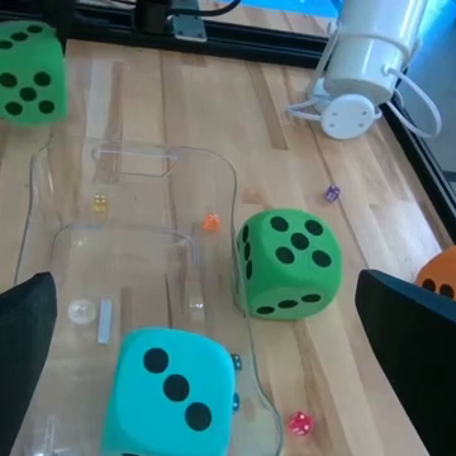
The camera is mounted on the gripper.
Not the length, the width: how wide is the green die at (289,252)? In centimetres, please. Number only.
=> 8.7
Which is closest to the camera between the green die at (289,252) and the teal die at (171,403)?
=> teal die
